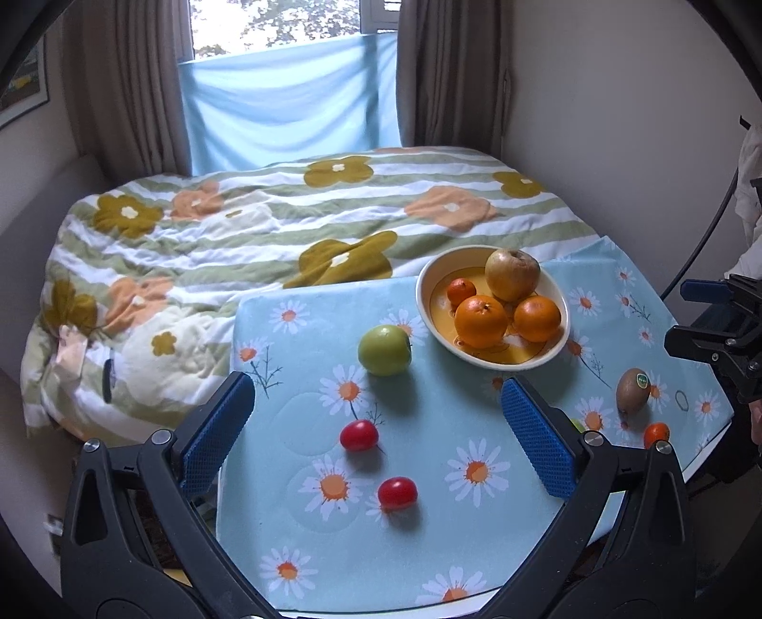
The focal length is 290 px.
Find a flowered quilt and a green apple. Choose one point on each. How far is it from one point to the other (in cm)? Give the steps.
Flowered quilt: at (152, 265), depth ≈ 72.3 cm
Green apple: at (385, 346), depth ≈ 27.8 cm
Gap in the image plane ≈ 73.6 cm
Depth gap = 72.3 − 27.8 = 44.5 cm
Total distance = √(gap in the image plane² + depth gap²) = √(73.6² + 44.5²) = 86.0 cm
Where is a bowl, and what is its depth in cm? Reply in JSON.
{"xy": [466, 256], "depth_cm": 40.3}
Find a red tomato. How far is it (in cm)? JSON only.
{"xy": [361, 435], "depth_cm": 24.0}
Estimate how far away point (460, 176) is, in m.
1.046
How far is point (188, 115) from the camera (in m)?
1.050
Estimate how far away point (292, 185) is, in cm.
97.9
